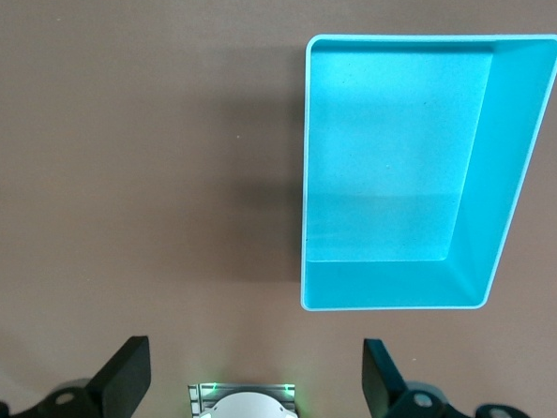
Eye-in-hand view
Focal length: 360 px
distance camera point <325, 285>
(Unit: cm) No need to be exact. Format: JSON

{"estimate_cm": 50}

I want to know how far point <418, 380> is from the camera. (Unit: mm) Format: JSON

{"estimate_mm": 659}

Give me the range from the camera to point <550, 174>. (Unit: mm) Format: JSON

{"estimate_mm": 492}

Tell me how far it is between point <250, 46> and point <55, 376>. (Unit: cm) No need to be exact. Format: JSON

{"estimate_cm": 66}

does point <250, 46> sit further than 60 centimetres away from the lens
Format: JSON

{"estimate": false}

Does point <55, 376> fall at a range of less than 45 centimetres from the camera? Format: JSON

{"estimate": false}

